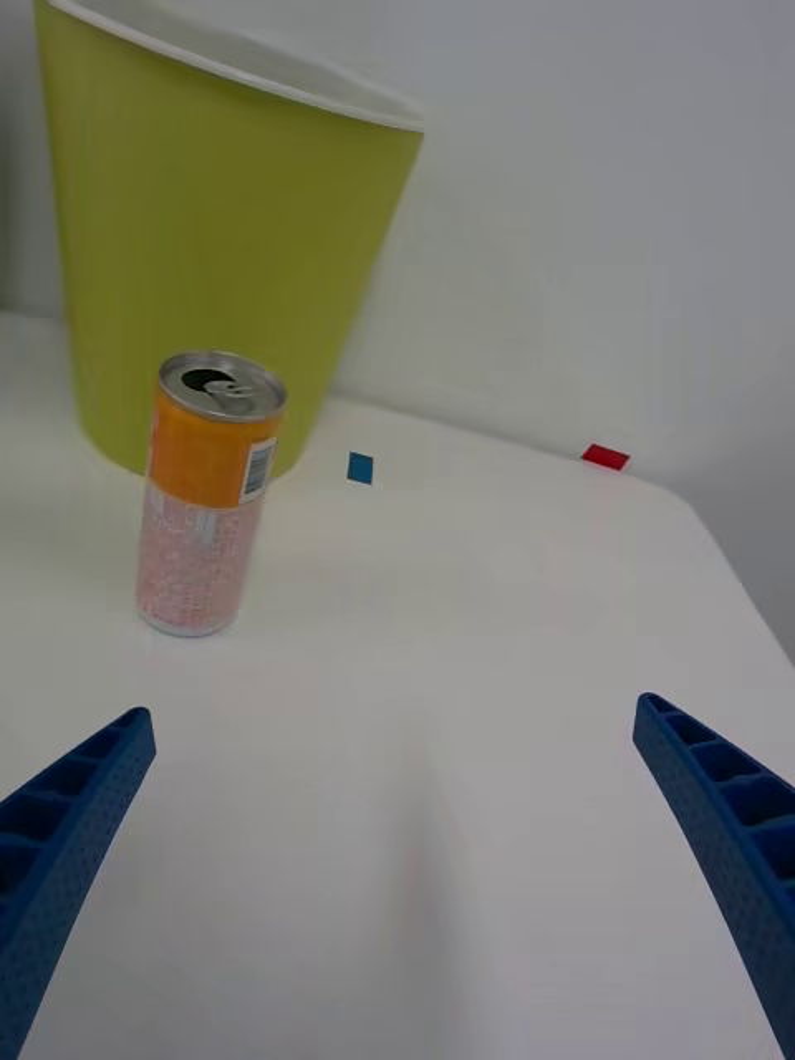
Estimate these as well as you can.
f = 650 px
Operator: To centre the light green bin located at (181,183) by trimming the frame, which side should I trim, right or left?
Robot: right
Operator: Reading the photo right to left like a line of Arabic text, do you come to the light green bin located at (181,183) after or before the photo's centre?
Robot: after
